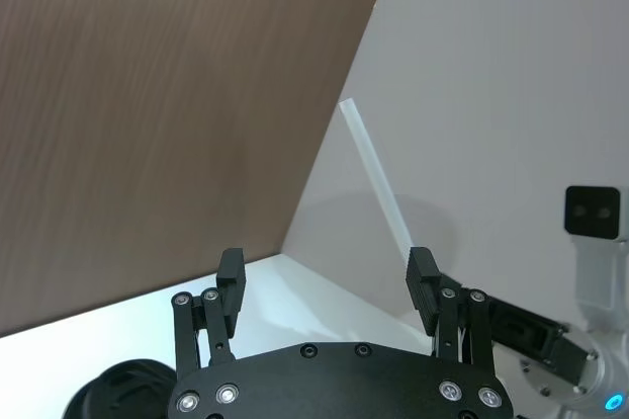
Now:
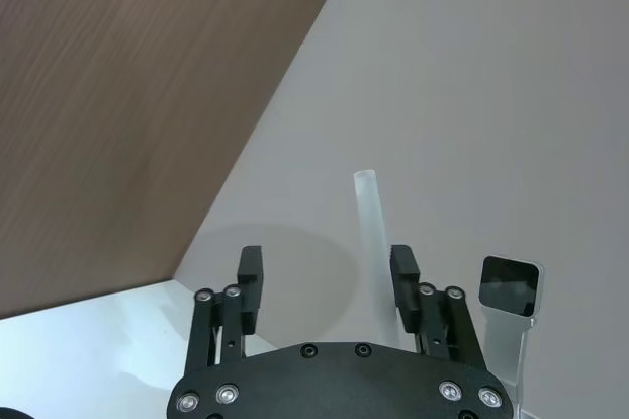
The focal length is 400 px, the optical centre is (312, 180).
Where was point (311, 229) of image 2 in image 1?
[405, 194]
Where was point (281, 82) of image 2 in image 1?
[356, 52]
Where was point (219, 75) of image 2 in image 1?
[293, 58]
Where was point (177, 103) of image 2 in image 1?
[257, 93]
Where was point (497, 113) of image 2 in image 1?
[604, 41]
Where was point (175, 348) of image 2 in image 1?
[288, 315]
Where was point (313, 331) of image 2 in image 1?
hidden
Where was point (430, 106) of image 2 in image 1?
[520, 48]
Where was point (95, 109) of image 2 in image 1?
[187, 112]
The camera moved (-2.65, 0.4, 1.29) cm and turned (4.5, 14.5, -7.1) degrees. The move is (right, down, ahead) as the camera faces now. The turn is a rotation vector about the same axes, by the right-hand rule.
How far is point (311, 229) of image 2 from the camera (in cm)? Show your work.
In image 1: (405, 194)
Lens distortion: small
With the camera's turn undone = (405, 194) rotated by (-4.5, -14.5, 7.1) degrees = (298, 230)
Parallax in x = 298 - 311 = -13 px
Pixels from centre = 298 - 312 = -14 px
Depth = (focal length × move right - pixels from centre × move ahead) / parallax = (400 × (-2.65) - (-14) × 1.29) / (-13) = (-1060 - (-18.06)) / (-13) = -1041.94 / (-13) = 80.1 cm
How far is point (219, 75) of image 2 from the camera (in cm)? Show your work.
In image 1: (293, 58)
Lens distortion: small
With the camera's turn undone = (293, 58) rotated by (-4.5, -14.5, 7.1) degrees = (204, 80)
Parallax in x = 204 - 219 = -15 px
Pixels from centre = 204 - 312 = -108 px
Depth = (focal length × move right - pixels from centre × move ahead) / parallax = (400 × (-2.65) - (-108) × 1.29) / (-15) = (-1060 - (-139.32)) / (-15) = -920.68 / (-15) = 61.4 cm
